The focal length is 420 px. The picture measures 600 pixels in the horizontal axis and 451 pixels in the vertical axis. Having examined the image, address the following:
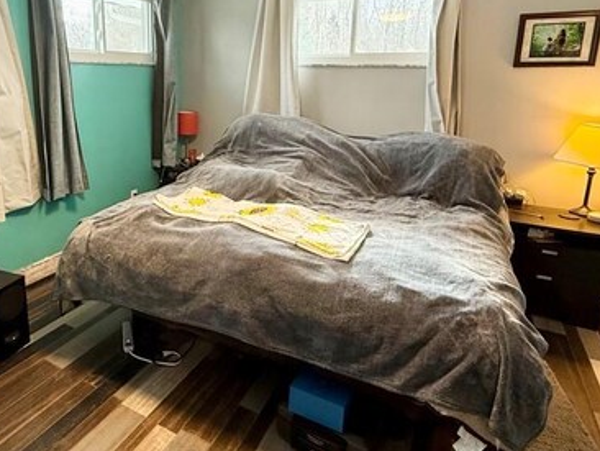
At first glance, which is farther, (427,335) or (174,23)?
(174,23)

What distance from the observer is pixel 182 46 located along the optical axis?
367 cm

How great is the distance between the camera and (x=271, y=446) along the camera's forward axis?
1.76 metres

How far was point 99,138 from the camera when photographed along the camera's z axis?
300 centimetres

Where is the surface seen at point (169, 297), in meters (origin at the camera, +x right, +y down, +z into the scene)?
(-0.55, 0.29, 1.73)

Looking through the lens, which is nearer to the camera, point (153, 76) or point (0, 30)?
point (0, 30)

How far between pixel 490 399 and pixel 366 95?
7.89ft

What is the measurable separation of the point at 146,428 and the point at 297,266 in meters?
0.90

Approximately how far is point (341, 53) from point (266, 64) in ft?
1.95

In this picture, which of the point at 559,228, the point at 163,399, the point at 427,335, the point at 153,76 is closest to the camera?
the point at 427,335

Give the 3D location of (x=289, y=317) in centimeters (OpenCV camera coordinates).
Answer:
(-6, 31, 159)

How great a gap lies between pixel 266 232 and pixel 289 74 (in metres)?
1.88

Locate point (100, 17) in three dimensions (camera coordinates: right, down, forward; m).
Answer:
(-1.50, -1.57, 2.78)

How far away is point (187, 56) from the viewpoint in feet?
12.1

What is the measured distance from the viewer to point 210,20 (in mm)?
3526

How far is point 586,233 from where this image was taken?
2.72 meters

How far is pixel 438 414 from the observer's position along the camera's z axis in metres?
1.58

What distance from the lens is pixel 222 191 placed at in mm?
2457

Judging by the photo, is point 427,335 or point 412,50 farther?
point 412,50

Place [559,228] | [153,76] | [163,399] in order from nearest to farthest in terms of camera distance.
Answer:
[163,399] → [559,228] → [153,76]

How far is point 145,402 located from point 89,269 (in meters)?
0.62

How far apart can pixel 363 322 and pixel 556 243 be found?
177 cm

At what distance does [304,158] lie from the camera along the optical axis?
2.86 m
